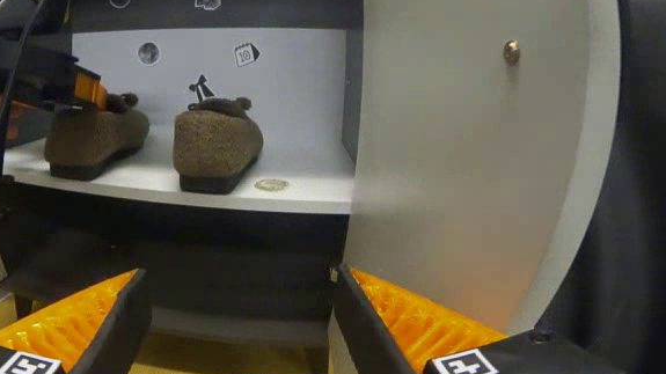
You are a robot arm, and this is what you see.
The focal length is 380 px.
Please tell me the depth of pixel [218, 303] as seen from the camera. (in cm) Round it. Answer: 43 cm
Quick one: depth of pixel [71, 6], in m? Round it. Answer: 0.46 m
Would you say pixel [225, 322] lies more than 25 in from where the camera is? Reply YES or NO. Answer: NO
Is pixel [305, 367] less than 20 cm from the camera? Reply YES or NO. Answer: NO
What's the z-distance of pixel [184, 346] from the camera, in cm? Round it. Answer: 48 cm
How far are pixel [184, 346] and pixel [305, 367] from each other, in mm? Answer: 177 mm
